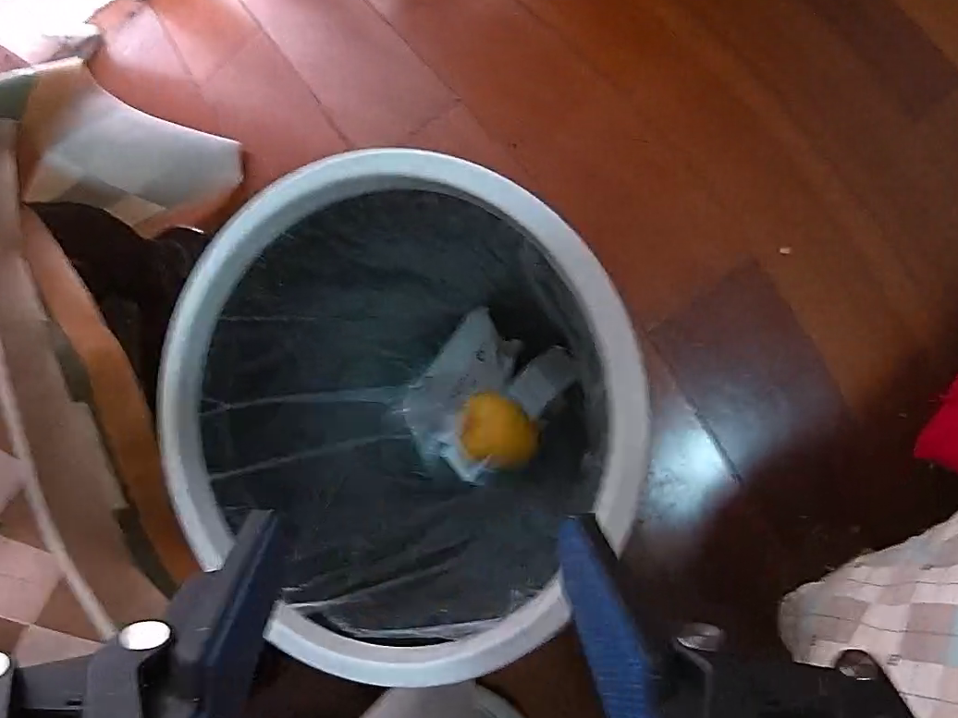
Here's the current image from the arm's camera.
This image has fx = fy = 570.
Please work out how wide the yellow fruit peel is. Reply in plain English.
The yellow fruit peel is roughly 0.066 metres across.
Of the white-rimmed trash bin and the yellow fruit peel, which lies nearer to the camera? Reply in plain English.
Of the two, the white-rimmed trash bin and the yellow fruit peel, the one nearest the camera is the white-rimmed trash bin.
